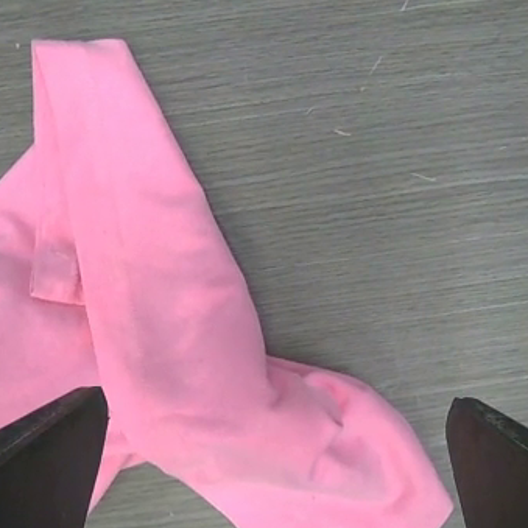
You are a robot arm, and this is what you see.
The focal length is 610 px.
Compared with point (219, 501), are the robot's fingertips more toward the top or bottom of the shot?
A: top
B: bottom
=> A
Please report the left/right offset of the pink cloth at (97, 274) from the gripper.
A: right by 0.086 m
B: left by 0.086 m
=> B
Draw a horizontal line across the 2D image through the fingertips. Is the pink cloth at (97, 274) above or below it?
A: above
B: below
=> A
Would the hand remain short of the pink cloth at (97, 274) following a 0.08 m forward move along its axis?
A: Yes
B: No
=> A
